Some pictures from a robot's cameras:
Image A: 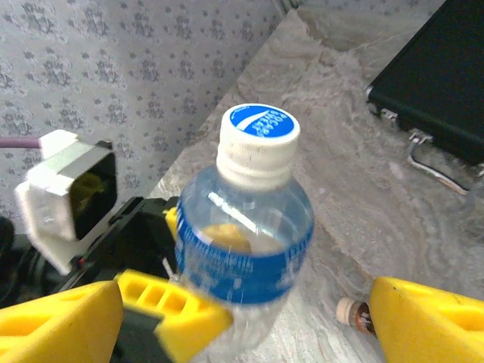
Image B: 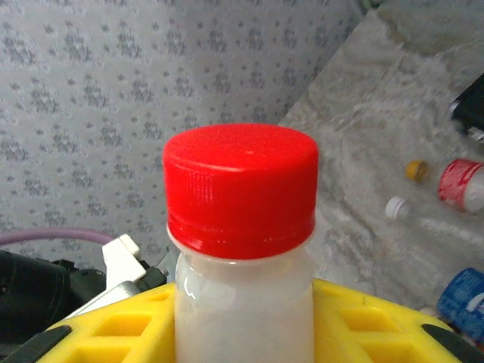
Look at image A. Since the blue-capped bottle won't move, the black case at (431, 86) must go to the left in the image to meet it.
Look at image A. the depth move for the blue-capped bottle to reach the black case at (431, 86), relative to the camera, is farther
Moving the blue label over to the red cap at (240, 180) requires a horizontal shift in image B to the left.
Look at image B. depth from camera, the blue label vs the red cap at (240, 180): farther
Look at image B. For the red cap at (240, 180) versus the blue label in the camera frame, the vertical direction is up.
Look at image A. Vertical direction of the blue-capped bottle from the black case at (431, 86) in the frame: down
